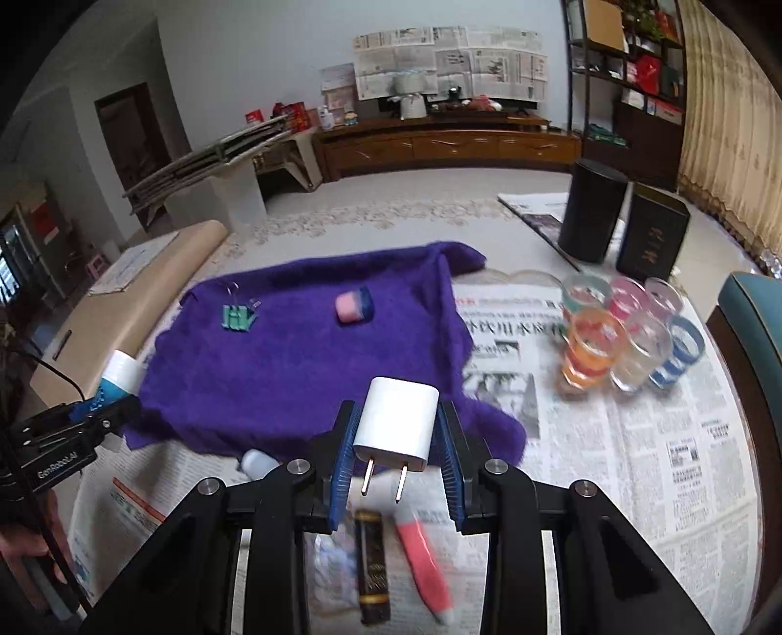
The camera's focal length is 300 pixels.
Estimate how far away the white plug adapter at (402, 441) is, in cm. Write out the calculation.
Actual size ≈ 2.6 cm
Edges: (356, 433), (429, 446)
Size in the image = √((429 − 356)² + (446 − 433)²) = 74 px
Distance from the camera = focal length × actual size ÷ size in the image = 300 × 2.6 ÷ 74 = 10.5 cm
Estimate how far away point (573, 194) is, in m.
0.278
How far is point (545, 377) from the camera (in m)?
0.223
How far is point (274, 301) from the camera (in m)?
0.333
